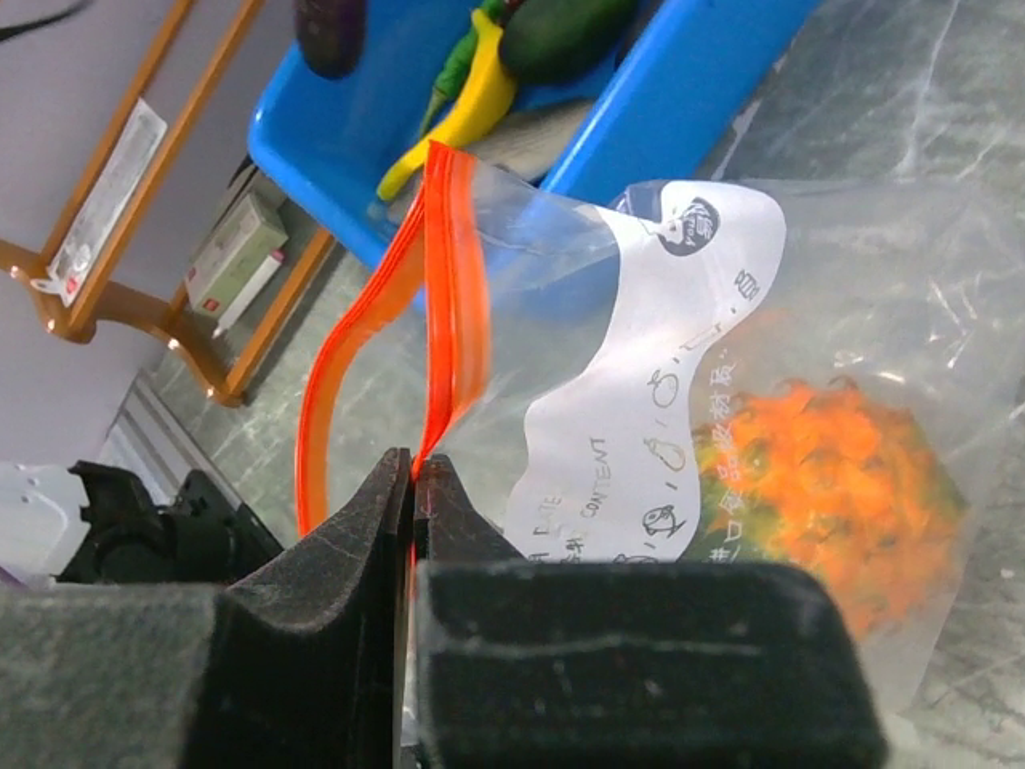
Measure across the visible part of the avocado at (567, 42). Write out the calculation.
Physical size ≈ 7.9 cm
Endpoints: (500, 42), (617, 42)
Apparent size = 617 - 500 = 117 px
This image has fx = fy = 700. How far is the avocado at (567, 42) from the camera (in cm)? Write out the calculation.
Depth = focal length * physical size / apparent size = 700 * 7.9 / 117 = 47.3 cm
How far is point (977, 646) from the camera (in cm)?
28.4
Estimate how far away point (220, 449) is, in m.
0.663
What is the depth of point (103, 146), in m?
0.619
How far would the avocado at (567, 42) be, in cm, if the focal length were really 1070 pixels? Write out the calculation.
Depth = focal length * physical size / apparent size = 1070 * 7.9 / 117 = 72.2 cm
